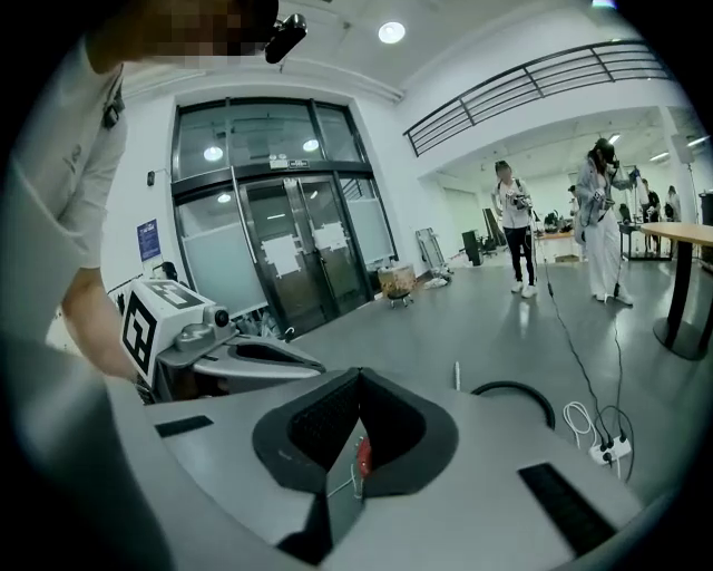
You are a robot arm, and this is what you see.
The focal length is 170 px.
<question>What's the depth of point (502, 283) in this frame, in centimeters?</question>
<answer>211.4 cm</answer>
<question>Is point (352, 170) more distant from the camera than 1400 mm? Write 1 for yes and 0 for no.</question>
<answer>1</answer>
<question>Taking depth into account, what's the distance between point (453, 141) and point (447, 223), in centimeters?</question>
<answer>209.6 cm</answer>
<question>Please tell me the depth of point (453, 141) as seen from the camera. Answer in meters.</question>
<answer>2.649 m</answer>
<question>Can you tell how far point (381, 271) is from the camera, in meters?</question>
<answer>3.127 m</answer>
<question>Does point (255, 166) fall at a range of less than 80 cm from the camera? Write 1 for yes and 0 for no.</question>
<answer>0</answer>
